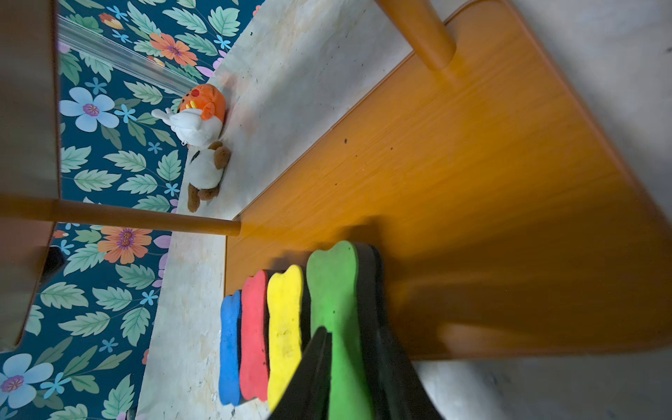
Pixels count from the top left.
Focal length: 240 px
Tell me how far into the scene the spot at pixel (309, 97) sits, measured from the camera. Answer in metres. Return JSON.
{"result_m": 0.217}

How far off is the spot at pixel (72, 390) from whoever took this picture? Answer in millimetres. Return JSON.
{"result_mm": 487}

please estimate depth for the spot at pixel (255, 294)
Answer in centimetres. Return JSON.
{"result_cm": 16.2}

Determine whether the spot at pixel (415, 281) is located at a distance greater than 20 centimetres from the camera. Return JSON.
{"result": false}

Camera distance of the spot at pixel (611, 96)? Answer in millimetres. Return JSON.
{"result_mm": 79}

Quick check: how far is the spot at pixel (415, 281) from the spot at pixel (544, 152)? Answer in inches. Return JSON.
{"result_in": 2.7}

